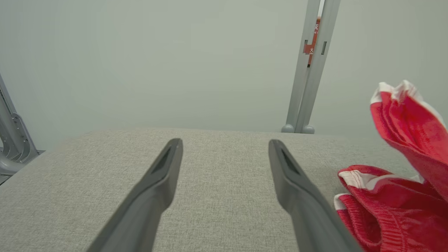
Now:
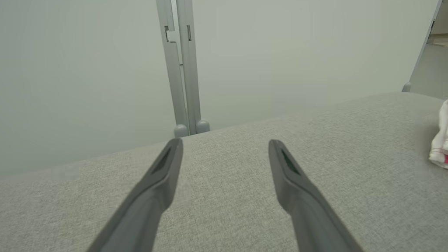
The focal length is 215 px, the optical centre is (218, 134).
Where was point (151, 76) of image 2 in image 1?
[279, 79]
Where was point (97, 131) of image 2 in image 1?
[223, 114]
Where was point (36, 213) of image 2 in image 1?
[221, 154]
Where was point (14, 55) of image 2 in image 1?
[190, 46]
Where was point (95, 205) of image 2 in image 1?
[259, 160]
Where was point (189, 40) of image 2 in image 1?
[322, 54]
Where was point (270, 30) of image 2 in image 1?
[405, 56]
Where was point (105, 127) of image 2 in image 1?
[229, 112]
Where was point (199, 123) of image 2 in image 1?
[305, 127]
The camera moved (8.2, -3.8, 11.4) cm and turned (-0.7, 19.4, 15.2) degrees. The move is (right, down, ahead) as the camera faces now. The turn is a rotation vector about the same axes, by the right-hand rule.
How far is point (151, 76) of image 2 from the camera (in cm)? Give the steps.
Same point in image 1: (279, 79)
Lens distortion: small
Without the rotation = (279, 79) rotated by (0.7, -19.4, -15.2) degrees = (189, 73)
Shift in x = 189 - 151 = 38 px
Pixels from centre = 189 - 218 = -29 px
Depth = (focal length * move right - pixels from centre * move ahead) / shift = (215 * 8.2 - (-29) * 11.4) / 38 = (1763 - (-330.6)) / 38 = 2093.6 / 38 = 55.1 cm
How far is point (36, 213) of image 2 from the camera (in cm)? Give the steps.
Same point in image 1: (221, 154)
Lens distortion: too large to triangulate
Depth ≈ 20.4 cm
